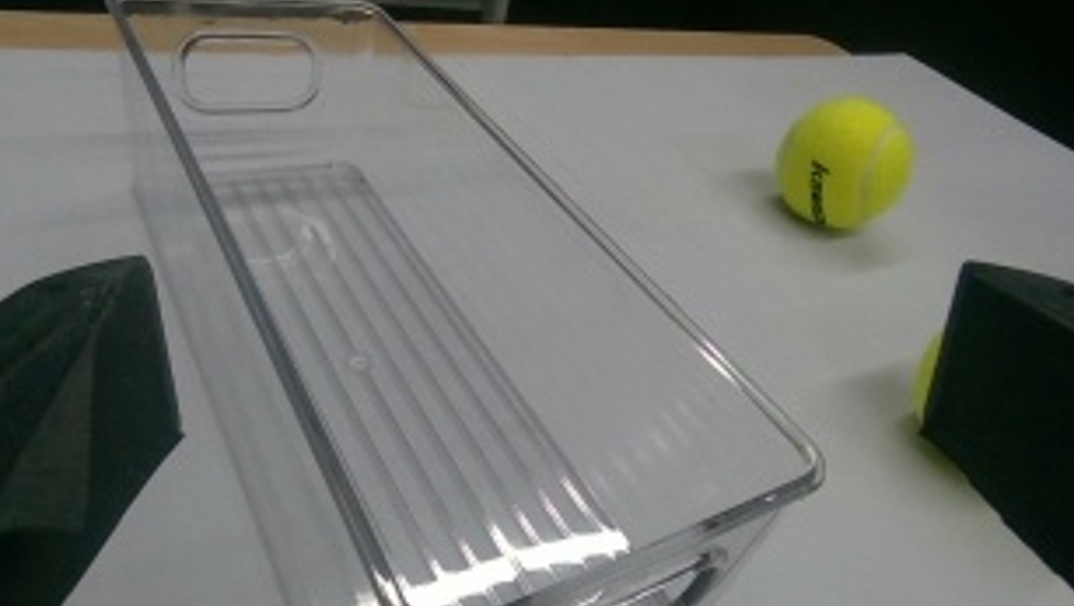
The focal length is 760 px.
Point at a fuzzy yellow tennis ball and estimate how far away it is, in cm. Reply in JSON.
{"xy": [844, 152], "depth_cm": 37.3}
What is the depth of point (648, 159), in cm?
43.2
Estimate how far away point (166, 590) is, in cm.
18.3
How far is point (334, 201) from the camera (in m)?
0.32
